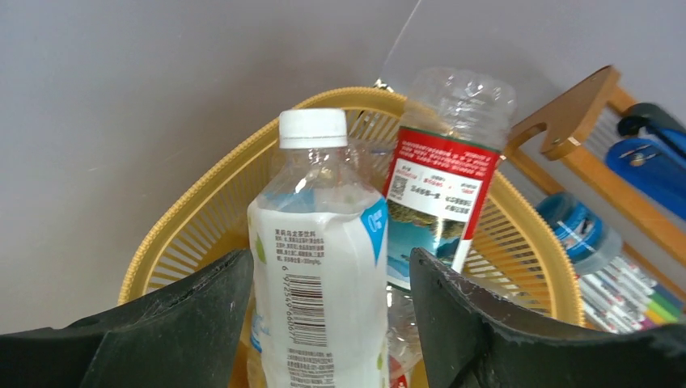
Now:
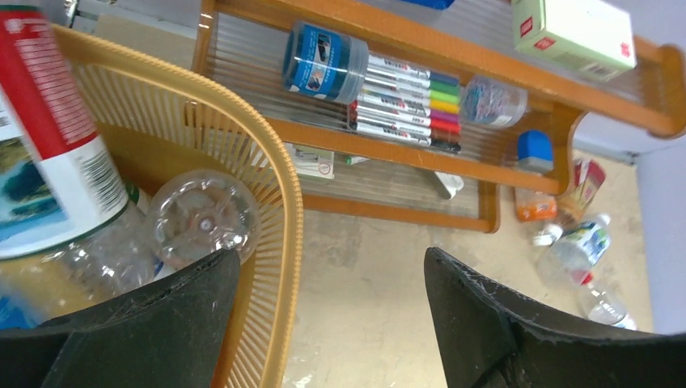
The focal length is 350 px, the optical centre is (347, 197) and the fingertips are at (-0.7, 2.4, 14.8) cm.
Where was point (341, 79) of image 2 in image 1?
[587, 255]
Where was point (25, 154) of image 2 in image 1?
[460, 233]
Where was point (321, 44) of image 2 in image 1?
[586, 221]
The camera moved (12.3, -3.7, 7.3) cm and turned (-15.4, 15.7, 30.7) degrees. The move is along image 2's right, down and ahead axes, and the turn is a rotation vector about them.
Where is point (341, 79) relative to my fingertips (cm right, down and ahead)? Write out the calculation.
In image 1: (587, 255)
Lens distortion: small
Corrected for the turn = (587, 255) rotated by (15.4, -15.7, -30.7) degrees = (448, 68)
Parallax in x = 448 - 341 = 107 px
Pixels from centre = 448 - 347 = 101 px
Depth = (focal length · move right - pixels from centre · move ahead) / parallax = (350 · 12.3 - 101 · 7.3) / 107 = (4305 - 737.3) / 107 = 3567.7 / 107 = 33.3 cm
Right of the camera = (x - centre x) · depth / focal length = (341 - 347) · 33.3 / 350 = -0.6 cm
Down from the camera = (y - centre y) · depth / focal length = (79 - 197) · 33.3 / 350 = -11.2 cm
From the fingertips = (right, down, depth) - fingertips = (-0.6, -11.2, 33.3) - (-0.7, 2.4, 14.8) = (0.1, -13.6, 18.5) cm
If I closed now, would that point be between the fingertips? no
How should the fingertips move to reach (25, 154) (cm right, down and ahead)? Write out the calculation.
In image 1: (460, 233)
Lens distortion: small
Corrected for the turn = (460, 233) rotated by (15.4, -15.7, -30.7) degrees = (344, 106)
Parallax in x = 344 - 25 = 319 px
Pixels from centre = 344 - 347 = -3 px
Depth = (focal length · move right - pixels from centre · move ahead) / parallax = (350 · 12.3 - (-3) · 7.3) / 319 = (4305 - (-21.9)) / 319 = 4326.9 / 319 = 13.6 cm
Right of the camera ≈ -12.7 cm
Down from the camera ≈ -1.7 cm
From the fingertips = (right, down, depth) - fingertips = (-12.7, -1.7, 13.6) - (-0.7, 2.4, 14.8) = (-12.0, -4.1, -1.2) cm
If I closed now, would that point be between the fingertips? no
